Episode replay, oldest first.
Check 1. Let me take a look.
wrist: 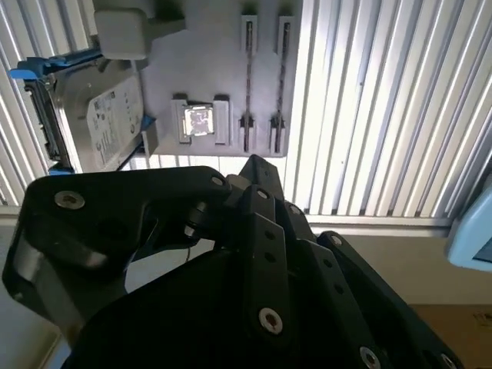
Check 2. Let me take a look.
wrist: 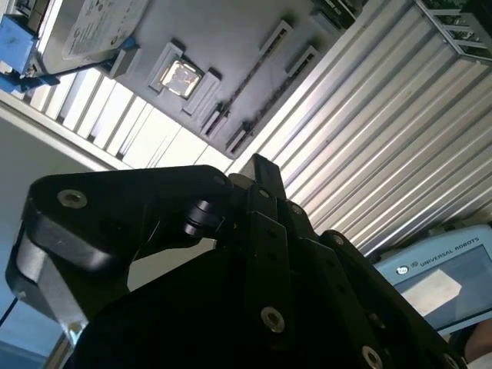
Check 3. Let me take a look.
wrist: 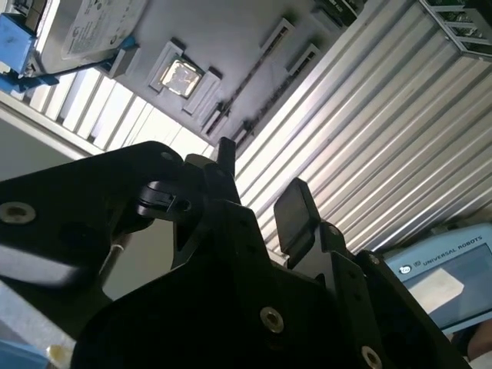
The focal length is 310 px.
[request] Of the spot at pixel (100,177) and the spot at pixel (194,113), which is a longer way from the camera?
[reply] The spot at pixel (194,113).
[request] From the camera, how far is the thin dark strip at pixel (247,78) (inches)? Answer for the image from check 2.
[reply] 13.0 inches.
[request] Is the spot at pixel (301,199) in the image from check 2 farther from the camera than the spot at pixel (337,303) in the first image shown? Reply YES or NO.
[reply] YES.
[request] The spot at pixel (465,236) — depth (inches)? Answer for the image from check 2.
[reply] 15.7 inches.
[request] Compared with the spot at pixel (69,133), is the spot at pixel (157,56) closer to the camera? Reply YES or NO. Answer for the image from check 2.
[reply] YES.
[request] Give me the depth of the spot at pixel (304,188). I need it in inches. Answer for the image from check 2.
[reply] 16.1 inches.
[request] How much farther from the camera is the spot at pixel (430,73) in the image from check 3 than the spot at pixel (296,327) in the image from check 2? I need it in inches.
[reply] 10.3 inches.
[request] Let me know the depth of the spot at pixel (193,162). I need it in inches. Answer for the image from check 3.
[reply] 4.7 inches.
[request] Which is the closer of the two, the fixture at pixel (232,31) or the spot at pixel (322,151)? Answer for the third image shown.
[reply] The fixture at pixel (232,31).
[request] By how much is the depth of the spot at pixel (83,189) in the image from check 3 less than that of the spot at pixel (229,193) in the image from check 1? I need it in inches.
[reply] 1.3 inches.
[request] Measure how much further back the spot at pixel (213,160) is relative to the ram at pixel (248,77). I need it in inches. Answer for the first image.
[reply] 2.4 inches.
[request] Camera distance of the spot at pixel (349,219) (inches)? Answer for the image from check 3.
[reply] 17.0 inches.
